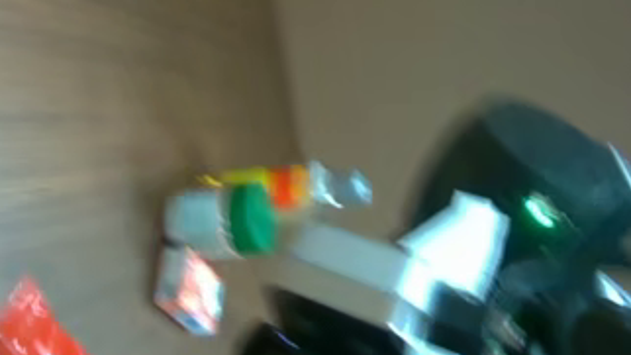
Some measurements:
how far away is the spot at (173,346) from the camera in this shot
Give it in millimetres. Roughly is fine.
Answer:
Around 549 millimeters.
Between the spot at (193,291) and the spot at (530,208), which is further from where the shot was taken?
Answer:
The spot at (193,291).
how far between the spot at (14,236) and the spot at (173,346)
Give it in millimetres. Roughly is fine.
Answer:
Around 211 millimeters.
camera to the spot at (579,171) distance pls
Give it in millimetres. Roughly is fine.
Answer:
Around 238 millimeters.
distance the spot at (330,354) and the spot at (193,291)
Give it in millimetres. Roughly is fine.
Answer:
Around 359 millimeters.
